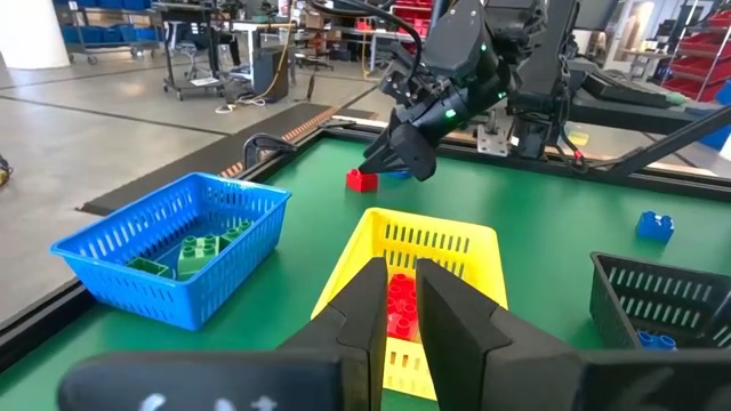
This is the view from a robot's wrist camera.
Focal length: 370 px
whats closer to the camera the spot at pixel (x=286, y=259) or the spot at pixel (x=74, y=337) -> spot at pixel (x=74, y=337)
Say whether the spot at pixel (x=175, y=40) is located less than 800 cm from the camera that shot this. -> Yes
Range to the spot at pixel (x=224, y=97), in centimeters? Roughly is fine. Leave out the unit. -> 402
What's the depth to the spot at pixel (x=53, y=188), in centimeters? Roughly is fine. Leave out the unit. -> 212
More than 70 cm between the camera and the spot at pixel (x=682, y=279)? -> No
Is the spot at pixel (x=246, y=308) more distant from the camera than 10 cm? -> Yes
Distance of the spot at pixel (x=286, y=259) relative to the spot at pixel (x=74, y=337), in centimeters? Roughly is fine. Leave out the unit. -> 17
